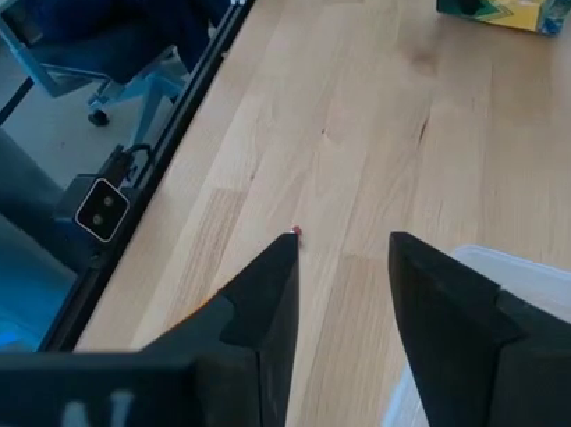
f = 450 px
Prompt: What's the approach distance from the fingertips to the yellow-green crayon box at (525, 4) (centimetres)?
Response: 33.2

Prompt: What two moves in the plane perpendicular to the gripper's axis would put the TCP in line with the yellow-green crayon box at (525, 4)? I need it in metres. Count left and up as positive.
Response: [-0.181, 0.061]

